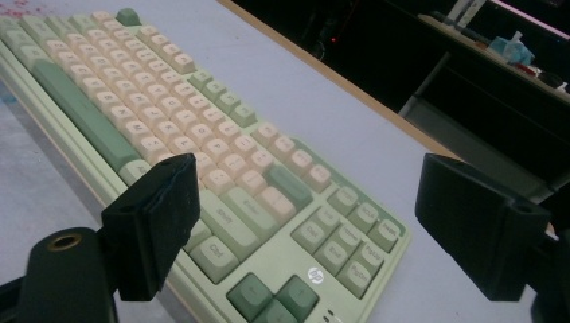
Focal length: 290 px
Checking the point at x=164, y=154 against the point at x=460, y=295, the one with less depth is the point at x=164, y=154.
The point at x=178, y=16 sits 43.8 cm from the camera.
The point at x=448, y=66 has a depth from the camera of 143.2 cm.
